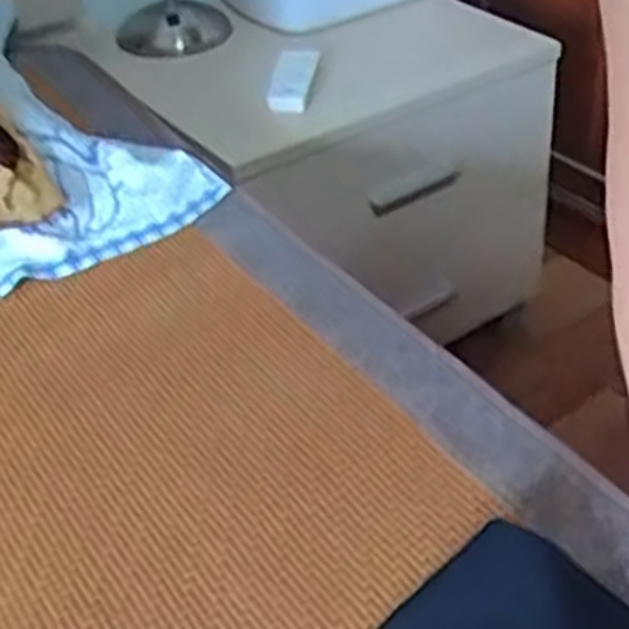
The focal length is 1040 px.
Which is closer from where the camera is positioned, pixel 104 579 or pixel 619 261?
pixel 619 261

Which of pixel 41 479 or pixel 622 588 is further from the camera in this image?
pixel 41 479

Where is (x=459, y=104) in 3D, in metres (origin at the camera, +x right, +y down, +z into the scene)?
(0.162, -0.234, 1.144)

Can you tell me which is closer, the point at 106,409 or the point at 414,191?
the point at 106,409

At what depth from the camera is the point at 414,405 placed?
2.112ft

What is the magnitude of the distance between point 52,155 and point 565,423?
769 millimetres

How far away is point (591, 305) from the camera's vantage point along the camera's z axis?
140.8 centimetres

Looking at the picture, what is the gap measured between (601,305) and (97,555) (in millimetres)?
980

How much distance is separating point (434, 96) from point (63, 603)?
734mm

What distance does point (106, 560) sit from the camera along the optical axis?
0.584m

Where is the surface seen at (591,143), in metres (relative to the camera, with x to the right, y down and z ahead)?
(0.381, -0.234, 1.404)

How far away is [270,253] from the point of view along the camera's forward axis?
0.777 m

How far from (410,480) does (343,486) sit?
0.128ft

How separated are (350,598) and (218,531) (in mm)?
86

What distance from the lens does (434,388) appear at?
65.0 cm

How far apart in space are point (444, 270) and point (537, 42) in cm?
28.8

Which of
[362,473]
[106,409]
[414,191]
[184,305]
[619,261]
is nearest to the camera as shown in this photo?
[619,261]

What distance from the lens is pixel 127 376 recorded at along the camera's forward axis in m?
0.701

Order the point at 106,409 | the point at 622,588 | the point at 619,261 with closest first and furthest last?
the point at 619,261 < the point at 622,588 < the point at 106,409

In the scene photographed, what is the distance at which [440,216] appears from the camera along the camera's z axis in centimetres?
119.0

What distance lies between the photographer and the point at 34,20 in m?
1.112

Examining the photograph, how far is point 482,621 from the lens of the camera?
502 millimetres

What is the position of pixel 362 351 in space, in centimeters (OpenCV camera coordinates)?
(3.2, 2.4, 68.3)
